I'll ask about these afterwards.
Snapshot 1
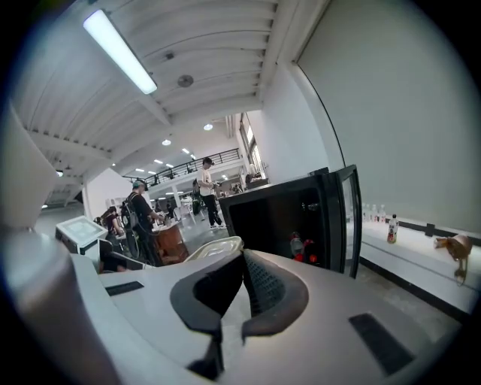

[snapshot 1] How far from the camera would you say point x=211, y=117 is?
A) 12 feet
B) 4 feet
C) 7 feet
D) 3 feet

C

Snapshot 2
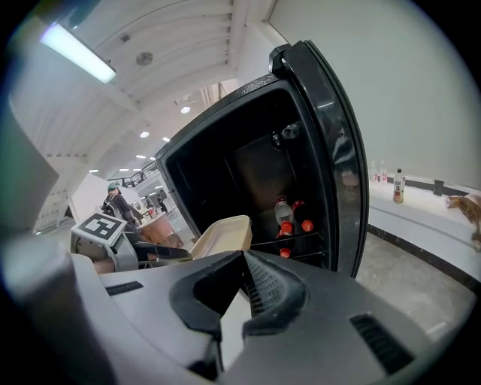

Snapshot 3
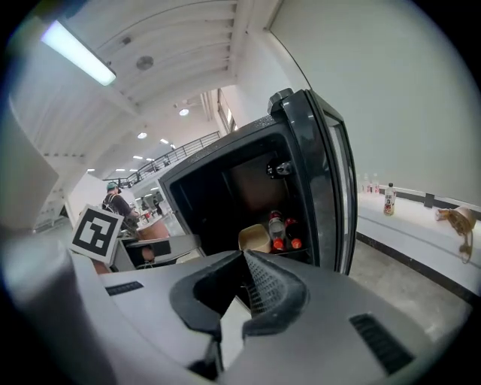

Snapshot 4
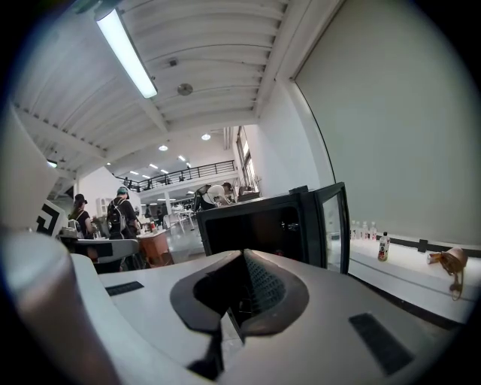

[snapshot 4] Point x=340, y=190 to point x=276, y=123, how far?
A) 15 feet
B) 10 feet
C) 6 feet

C

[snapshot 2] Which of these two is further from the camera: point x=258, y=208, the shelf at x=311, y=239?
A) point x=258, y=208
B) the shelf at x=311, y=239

A

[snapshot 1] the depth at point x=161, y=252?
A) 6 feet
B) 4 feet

A

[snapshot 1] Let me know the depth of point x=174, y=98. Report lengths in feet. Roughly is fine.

5 feet.

